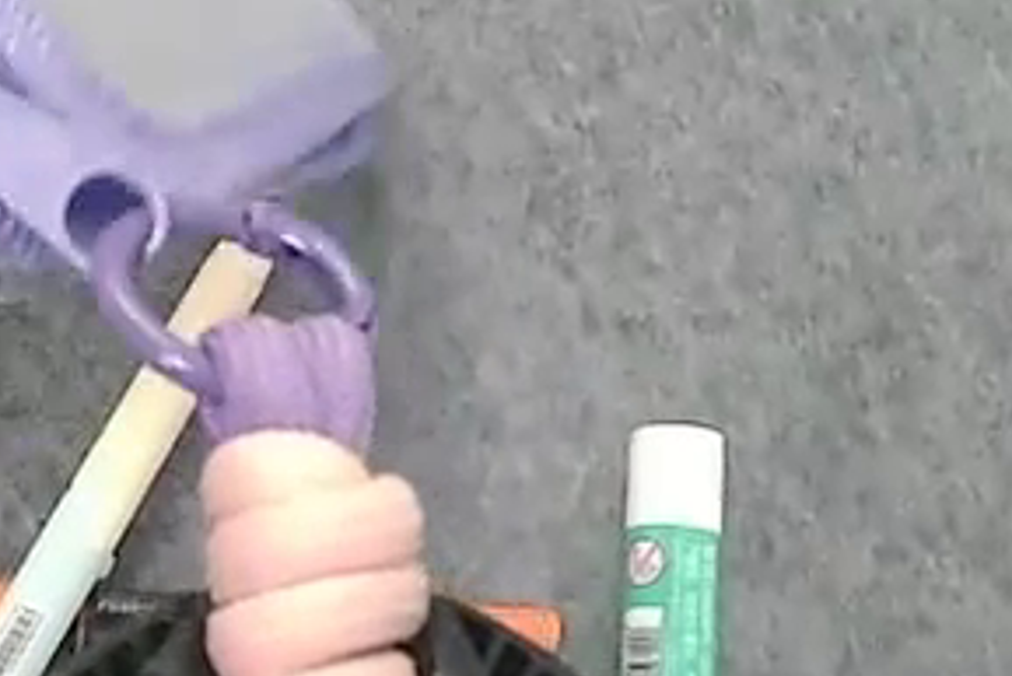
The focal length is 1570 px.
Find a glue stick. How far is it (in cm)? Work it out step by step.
Pixel: (674, 460)
Edge pixels: (626, 604), (717, 606)
Span in pixels = √((717 - 626)² + (606 - 604)²) = 91 px
True span ≈ 1.8 cm
Distance = focal length × true span / span in pixels = 1570 × 1.8 / 91 = 31.1 cm
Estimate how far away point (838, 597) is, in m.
0.350
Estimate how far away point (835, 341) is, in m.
0.366
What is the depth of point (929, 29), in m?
0.399
